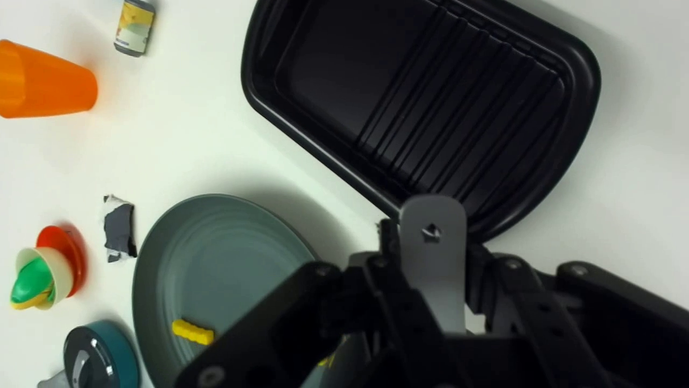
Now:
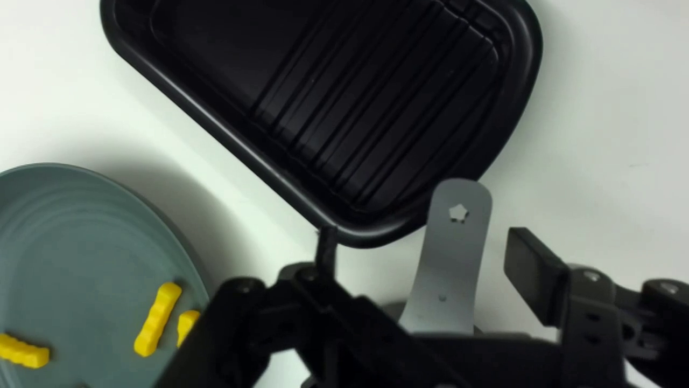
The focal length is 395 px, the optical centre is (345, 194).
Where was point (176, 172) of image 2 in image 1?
[299, 194]
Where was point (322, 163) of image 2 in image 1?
[415, 182]
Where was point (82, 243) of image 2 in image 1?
[232, 251]
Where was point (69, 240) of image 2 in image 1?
[224, 249]
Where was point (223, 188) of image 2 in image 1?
[335, 205]
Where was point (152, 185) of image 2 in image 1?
[281, 205]
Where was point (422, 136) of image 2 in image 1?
[499, 155]
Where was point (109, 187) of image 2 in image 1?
[253, 209]
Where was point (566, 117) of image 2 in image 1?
[632, 132]
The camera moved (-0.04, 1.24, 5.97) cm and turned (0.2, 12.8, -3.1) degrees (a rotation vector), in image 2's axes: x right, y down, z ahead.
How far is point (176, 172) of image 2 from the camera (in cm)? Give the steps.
Match in image 1: (299, 194)
Lens distortion: small
Without the rotation = (299, 194) rotated by (-0.2, -12.8, 3.1) degrees = (206, 190)
Parallax in x = 206 − 176 = 30 px
Pixels from centre = 206 − 345 = -139 px
Depth = (focal length × move right − pixels from centre × move ahead) / parallax = (395 × (-0.04) − (-139) × 5.97) / 30 = (-15.8 − (-829.83)) / 30 = 814.03 / 30 = 27.1 cm
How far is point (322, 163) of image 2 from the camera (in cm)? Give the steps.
Match in image 1: (415, 182)
Lens distortion: small
Without the rotation = (415, 182) rotated by (-0.2, -12.8, 3.1) degrees = (327, 185)
Parallax in y = 185 − 163 = 22 px
Pixels from centre = 185 − 194 = -9 px
Depth = (focal length × move down − pixels from centre × move ahead) / parallax = (395 × 1.24 − (-9) × 5.97) / 22 = (489.8 − (-53.73)) / 22 = 543.53 / 22 = 24.7 cm
